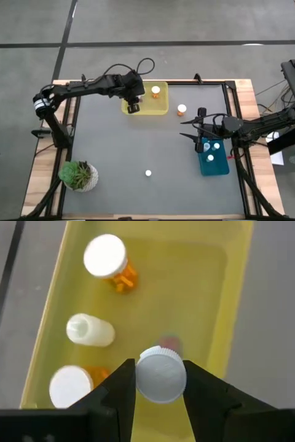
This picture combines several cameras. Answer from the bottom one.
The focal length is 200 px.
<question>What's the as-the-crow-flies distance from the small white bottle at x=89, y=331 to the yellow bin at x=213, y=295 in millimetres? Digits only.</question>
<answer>156</answer>
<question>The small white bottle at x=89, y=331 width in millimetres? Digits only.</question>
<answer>36</answer>
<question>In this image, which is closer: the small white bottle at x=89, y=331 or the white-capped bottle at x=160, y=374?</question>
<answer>white-capped bottle</answer>
